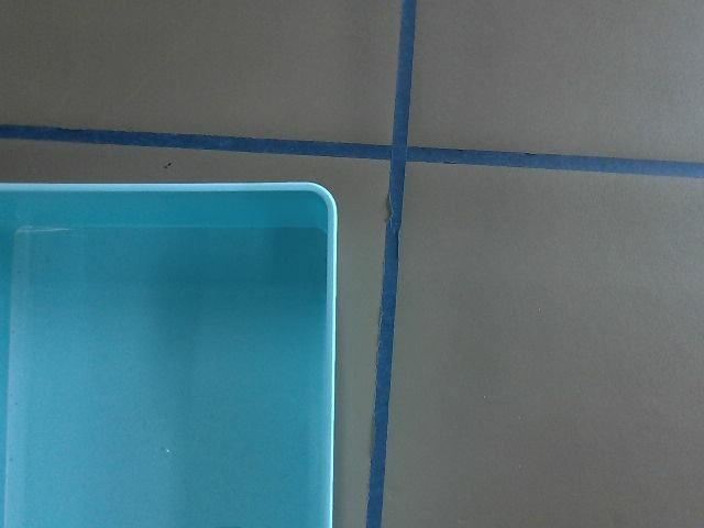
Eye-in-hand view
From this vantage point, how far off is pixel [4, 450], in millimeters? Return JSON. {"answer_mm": 352}
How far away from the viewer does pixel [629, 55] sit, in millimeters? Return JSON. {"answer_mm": 353}
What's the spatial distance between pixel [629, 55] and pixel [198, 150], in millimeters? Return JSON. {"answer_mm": 309}
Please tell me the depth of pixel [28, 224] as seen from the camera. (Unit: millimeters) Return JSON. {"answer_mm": 358}
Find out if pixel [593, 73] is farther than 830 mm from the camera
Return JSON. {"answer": false}
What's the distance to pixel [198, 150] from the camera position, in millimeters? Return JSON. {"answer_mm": 360}
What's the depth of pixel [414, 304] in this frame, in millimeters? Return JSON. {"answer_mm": 351}
